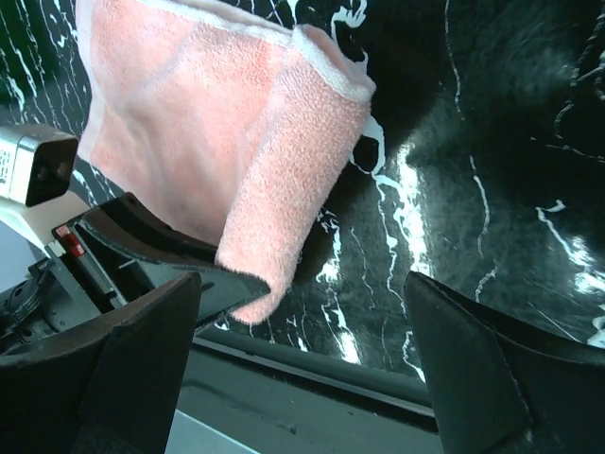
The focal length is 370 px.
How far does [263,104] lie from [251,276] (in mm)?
107

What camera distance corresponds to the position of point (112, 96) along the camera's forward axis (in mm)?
310

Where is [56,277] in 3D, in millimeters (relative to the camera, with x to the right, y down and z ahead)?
(-148, 28, 217)

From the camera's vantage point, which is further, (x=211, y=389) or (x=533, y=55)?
(x=211, y=389)

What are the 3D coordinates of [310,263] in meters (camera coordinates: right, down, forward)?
(0.003, 0.024, 0.271)

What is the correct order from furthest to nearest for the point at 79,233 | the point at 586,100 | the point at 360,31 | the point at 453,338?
the point at 79,233
the point at 360,31
the point at 586,100
the point at 453,338

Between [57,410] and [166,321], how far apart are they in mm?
49

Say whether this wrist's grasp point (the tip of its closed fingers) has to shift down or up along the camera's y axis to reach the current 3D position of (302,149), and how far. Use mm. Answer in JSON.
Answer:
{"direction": "up", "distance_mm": 59}

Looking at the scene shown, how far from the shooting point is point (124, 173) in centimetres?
33.8

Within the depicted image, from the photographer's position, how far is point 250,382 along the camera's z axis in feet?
1.250

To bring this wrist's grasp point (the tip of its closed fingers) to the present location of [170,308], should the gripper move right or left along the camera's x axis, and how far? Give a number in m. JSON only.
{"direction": "left", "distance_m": 0.040}

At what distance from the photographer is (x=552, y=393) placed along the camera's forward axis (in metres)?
0.060

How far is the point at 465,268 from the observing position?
0.666 ft

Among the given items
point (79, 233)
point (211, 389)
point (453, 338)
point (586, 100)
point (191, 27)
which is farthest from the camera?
point (211, 389)

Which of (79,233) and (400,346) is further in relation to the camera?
(400,346)

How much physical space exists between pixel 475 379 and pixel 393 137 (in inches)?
5.57

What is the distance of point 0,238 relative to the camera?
2.182ft

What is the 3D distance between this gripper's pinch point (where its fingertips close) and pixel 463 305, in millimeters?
66

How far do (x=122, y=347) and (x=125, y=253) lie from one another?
0.146m

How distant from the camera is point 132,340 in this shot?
9.0cm

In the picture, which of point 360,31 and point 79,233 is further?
point 79,233

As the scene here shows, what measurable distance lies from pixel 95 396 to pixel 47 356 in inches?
0.55

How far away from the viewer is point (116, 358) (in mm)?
83

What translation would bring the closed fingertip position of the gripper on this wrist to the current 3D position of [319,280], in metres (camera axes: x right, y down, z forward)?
(0.011, 0.017, 0.123)

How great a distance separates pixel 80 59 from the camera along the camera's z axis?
35.2 centimetres

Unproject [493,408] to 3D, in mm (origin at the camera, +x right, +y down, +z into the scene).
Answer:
(41, 38, 79)

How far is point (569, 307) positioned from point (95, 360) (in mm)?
202
